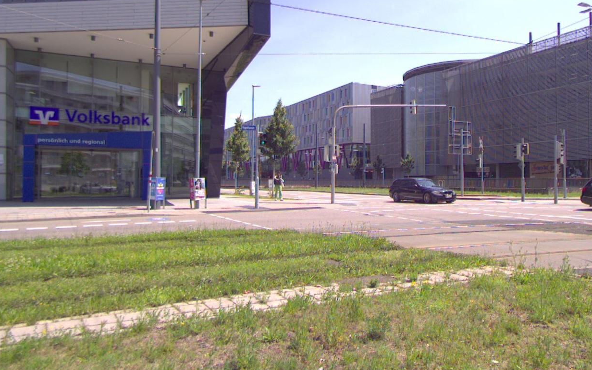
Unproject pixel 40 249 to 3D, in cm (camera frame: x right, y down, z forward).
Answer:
(-461, 111, 908)

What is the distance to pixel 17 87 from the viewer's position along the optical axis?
3110 centimetres

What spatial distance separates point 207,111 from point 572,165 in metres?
61.3

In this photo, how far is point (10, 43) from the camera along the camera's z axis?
27.7 metres

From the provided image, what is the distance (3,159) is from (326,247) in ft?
78.6

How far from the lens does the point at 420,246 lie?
28.5ft

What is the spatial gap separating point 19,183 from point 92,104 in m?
6.17

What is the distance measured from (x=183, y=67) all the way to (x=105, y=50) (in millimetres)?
5115

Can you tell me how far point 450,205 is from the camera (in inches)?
824

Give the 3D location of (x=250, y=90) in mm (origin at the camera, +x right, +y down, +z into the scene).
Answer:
(-3625, -7400, 38560)

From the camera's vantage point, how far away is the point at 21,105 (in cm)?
2835

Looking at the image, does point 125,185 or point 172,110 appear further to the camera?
point 125,185

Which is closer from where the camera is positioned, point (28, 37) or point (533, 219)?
point (533, 219)

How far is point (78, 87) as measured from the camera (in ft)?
97.1

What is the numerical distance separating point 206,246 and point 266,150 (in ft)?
82.9

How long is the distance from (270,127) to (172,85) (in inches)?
322

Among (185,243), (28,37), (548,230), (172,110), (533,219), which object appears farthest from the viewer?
(172,110)

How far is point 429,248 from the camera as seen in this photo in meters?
8.47

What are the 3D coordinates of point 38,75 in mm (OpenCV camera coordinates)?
(-14950, -6205, 28859)

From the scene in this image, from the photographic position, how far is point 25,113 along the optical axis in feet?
92.8

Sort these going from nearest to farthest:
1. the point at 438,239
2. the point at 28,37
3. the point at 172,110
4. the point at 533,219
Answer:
1. the point at 438,239
2. the point at 533,219
3. the point at 28,37
4. the point at 172,110

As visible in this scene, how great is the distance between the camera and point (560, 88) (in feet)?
243

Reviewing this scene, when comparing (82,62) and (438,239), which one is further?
(82,62)
